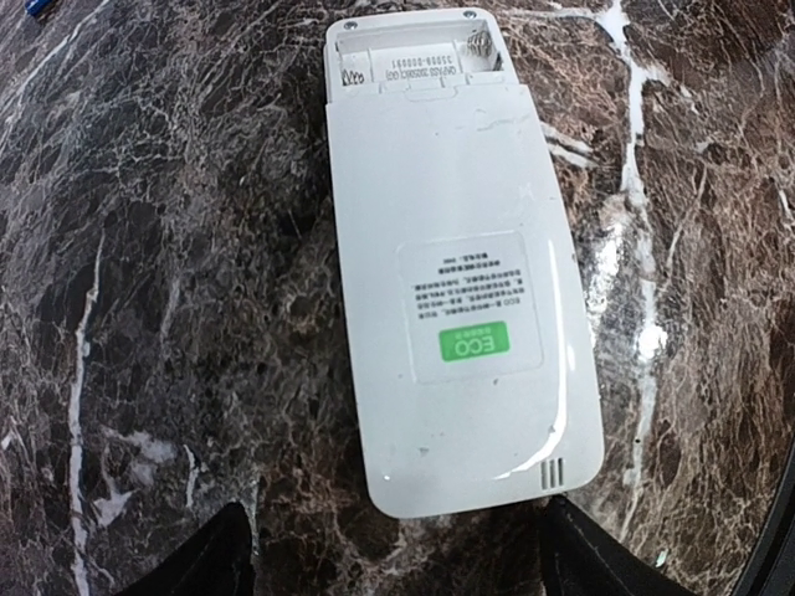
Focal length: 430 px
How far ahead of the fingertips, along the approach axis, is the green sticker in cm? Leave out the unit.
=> 1.5
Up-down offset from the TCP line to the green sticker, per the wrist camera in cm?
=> 4.3 up
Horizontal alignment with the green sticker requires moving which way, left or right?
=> right
